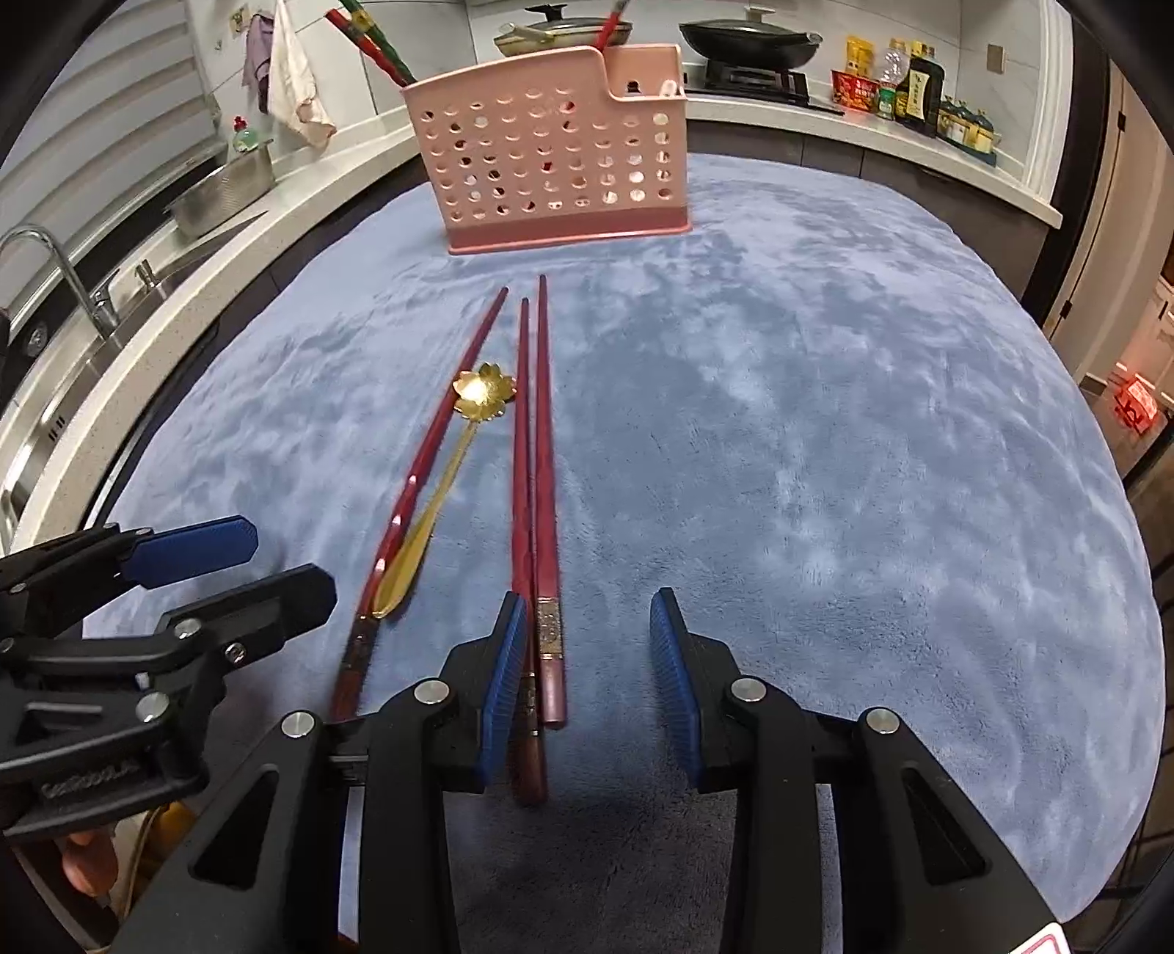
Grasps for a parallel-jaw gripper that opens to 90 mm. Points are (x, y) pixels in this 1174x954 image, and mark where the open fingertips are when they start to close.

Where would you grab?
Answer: [[432, 416], [539, 369]]

